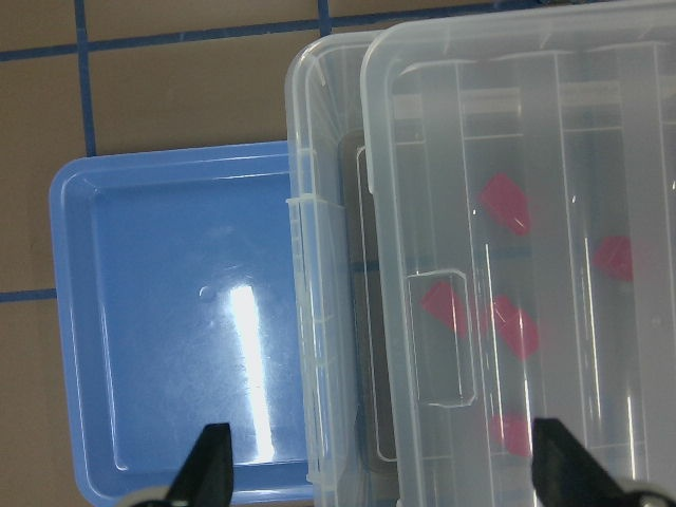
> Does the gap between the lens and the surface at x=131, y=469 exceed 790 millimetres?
No.
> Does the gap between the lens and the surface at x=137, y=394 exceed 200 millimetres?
Yes.
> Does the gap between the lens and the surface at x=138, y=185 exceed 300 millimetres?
Yes.
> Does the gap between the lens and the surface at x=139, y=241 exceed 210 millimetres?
Yes.
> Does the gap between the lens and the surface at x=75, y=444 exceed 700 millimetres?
No.
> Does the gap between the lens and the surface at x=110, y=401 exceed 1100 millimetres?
No.
